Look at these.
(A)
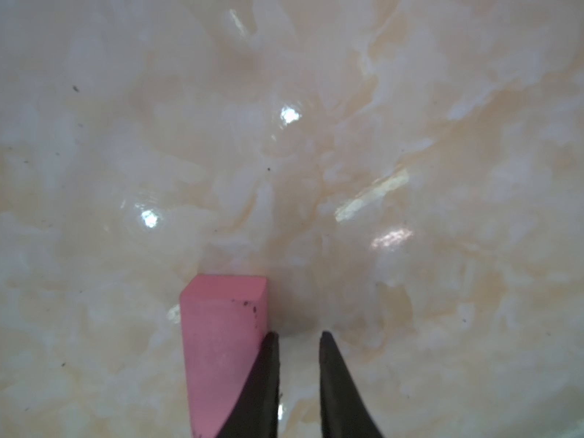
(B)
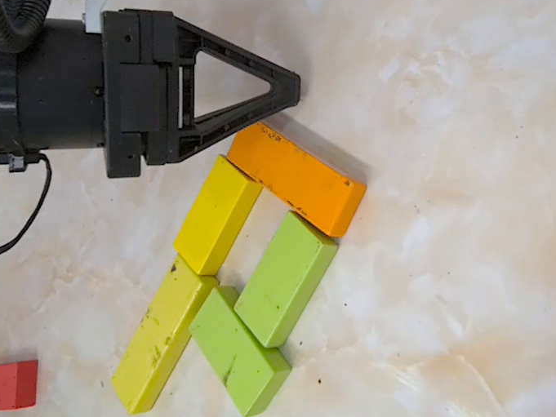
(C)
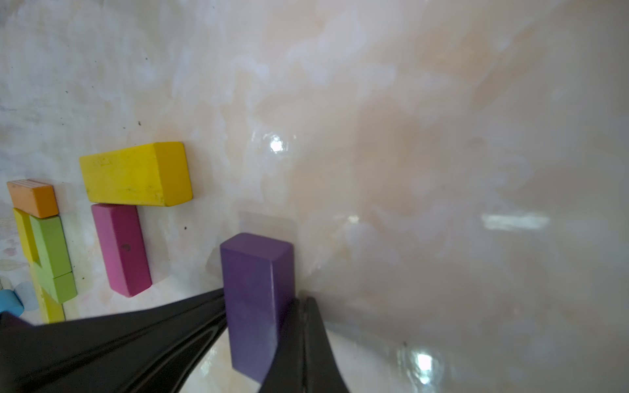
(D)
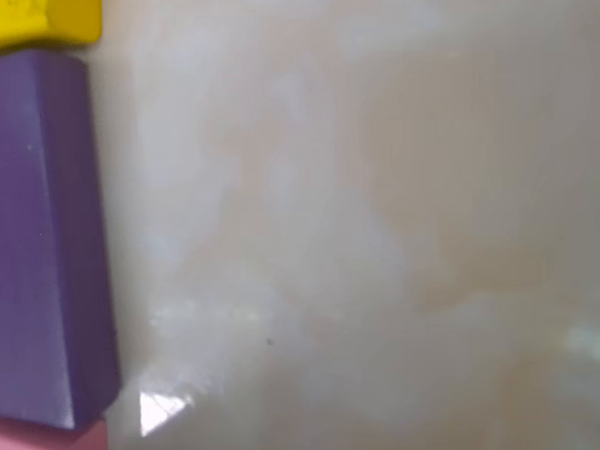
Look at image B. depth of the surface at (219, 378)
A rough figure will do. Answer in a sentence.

It's 31 cm away.

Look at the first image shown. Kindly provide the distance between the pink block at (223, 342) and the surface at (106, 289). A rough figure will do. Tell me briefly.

Roughly 6 cm.

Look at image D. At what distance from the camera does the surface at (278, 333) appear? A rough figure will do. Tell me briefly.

Depth: 8 cm.

